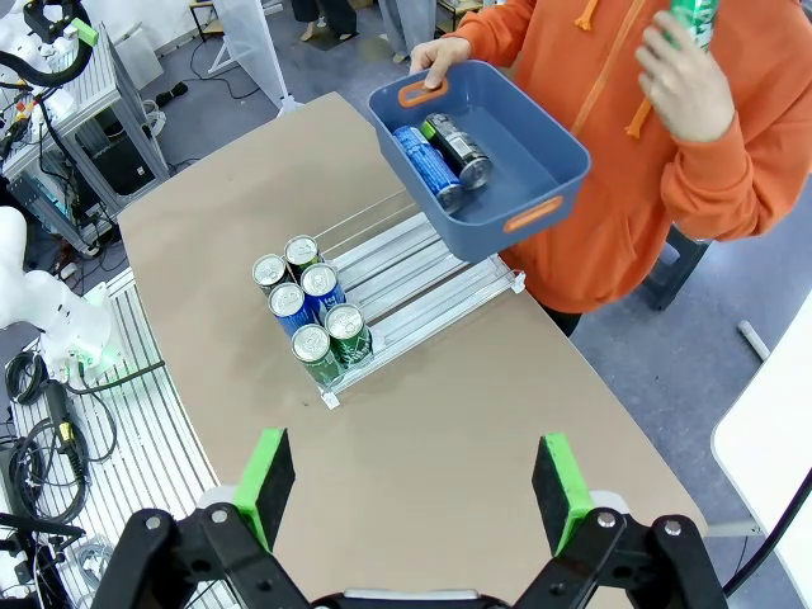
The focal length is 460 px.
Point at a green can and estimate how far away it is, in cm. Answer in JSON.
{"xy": [345, 324], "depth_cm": 59.6}
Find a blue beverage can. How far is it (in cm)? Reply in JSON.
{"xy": [320, 278], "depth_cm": 62.5}
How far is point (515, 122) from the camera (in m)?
0.590
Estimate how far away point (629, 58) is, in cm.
43.9
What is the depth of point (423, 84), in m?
0.594
